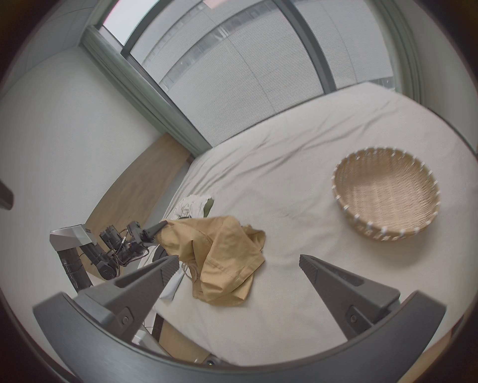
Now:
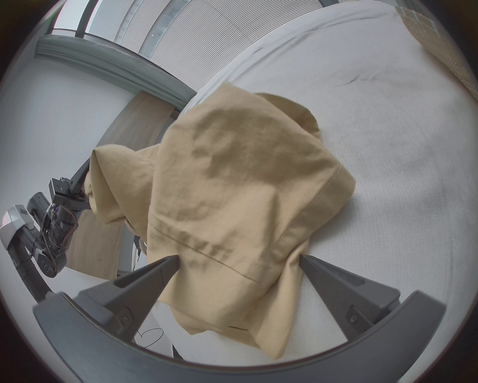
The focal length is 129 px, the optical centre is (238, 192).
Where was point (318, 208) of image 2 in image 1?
[253, 261]
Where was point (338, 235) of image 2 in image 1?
[260, 269]
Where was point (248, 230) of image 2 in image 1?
[236, 264]
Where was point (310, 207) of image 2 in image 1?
[251, 261]
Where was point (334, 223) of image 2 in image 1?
[260, 266]
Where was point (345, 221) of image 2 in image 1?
[262, 266]
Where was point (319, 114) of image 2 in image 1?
[267, 228]
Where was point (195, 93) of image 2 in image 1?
[209, 147]
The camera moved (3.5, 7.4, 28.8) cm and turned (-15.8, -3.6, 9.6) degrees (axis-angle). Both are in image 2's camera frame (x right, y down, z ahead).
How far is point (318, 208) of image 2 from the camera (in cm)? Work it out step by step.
In image 1: (253, 261)
Lens distortion: too large to triangulate
Estimated depth ≈ 7.3 cm
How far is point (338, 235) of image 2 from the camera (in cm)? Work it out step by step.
In image 1: (260, 269)
Lens distortion: too large to triangulate
Estimated depth ≈ 8.1 cm
